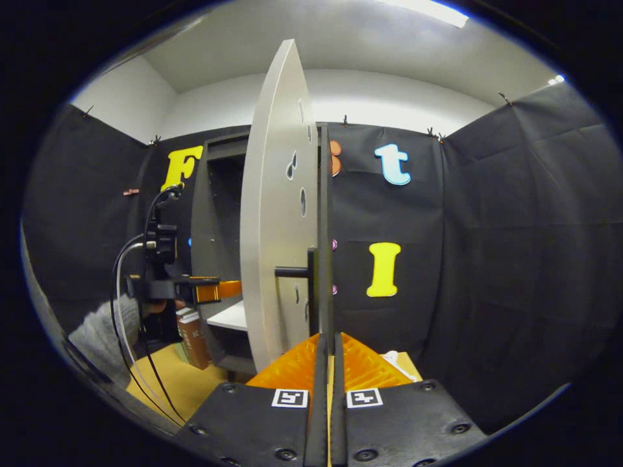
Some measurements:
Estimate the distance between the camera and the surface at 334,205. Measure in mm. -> 1027 mm
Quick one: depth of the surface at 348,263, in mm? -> 1025 mm
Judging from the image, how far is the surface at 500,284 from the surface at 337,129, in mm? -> 1250 mm
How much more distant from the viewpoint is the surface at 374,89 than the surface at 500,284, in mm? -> 650 mm
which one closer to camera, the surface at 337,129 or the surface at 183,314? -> The surface at 183,314
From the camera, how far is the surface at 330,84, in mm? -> 1236 mm
